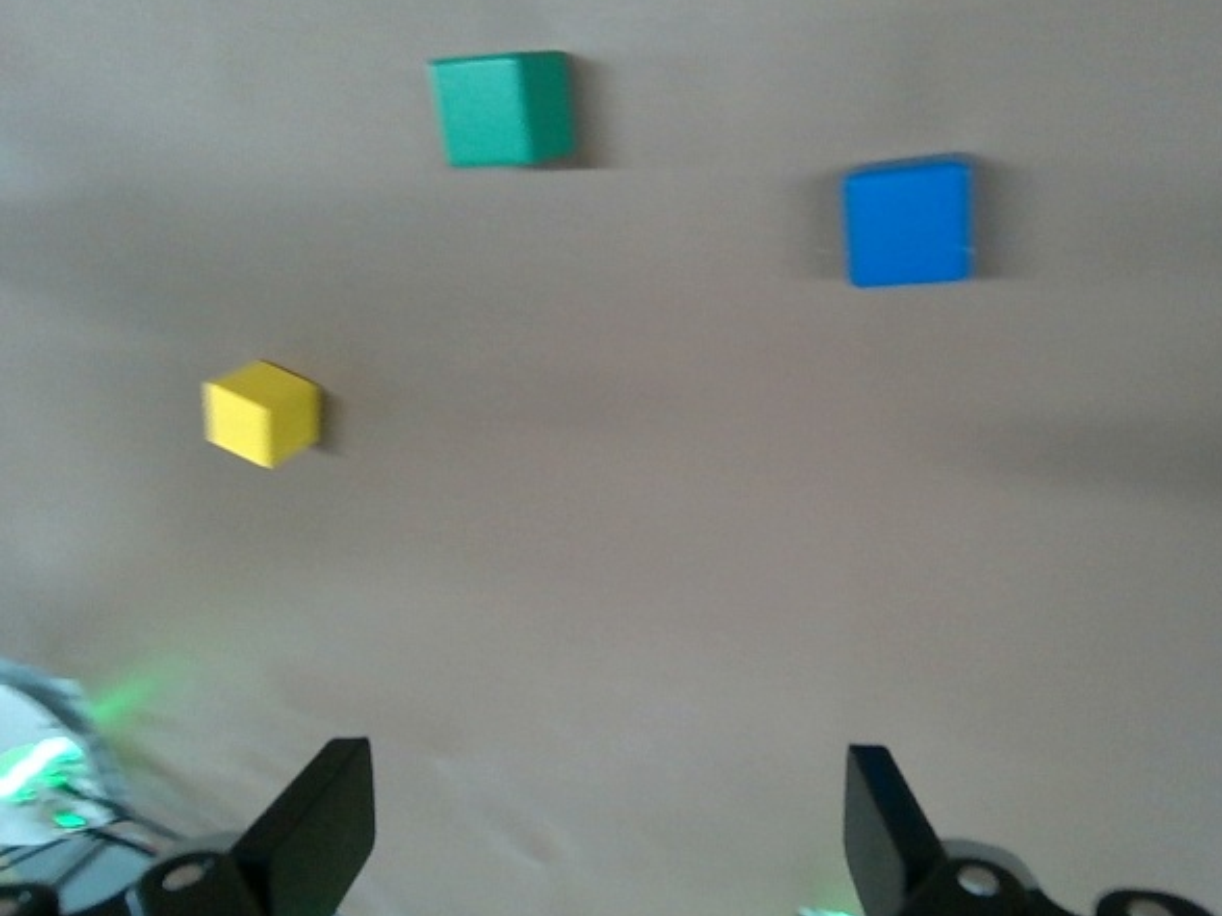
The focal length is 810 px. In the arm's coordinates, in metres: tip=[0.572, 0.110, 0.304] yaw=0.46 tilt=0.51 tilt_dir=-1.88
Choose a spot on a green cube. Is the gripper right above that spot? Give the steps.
Green cube: at (502, 111)
Spot straight below the gripper: (855, 330)
Offset right in the image ≈ -0.167 m
Offset up in the image ≈ 0.107 m
Image right, in the arm's axes = (cos(yaw), sin(yaw)) = (cos(0.46), sin(0.46)) = (0.896, 0.444)
Image up, in the arm's axes = (-sin(yaw), cos(yaw)) = (-0.444, 0.896)
Move = offset right × image right + offset up × image up = -0.167 × (0.896, 0.444) + 0.107 × (-0.444, 0.896) = (-0.197, 0.022) m
Goal = tip + move = (0.572, 0.110) + (-0.197, 0.022) = (0.375, 0.132) m
Length of the move = √((-0.197)² + 0.022²) = 0.198 m
Lined up (within 0.02 m)? 0.198 ≥ 0.02, so no
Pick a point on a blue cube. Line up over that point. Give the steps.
Blue cube: at (908, 221)
Spot straight below the gripper: (855, 330)
Offset right in the image ≈ 0.024 m
Offset up in the image ≈ 0.064 m
Image right, in the arm's axes = (cos(yaw), sin(yaw)) = (cos(0.46), sin(0.46)) = (0.896, 0.444)
Image up, in the arm's axes = (-sin(yaw), cos(yaw)) = (-0.444, 0.896)
Move = offset right × image right + offset up × image up = 0.024 × (0.896, 0.444) + 0.064 × (-0.444, 0.896) = (-0.007, 0.068) m
Goal = tip + move = (0.572, 0.110) + (-0.007, 0.068) = (0.565, 0.178) m
Length of the move = √((-0.007)² + 0.068²) = 0.068 m
Lined up before the move (within 0.02 m)? 0.068 ≥ 0.02, so no
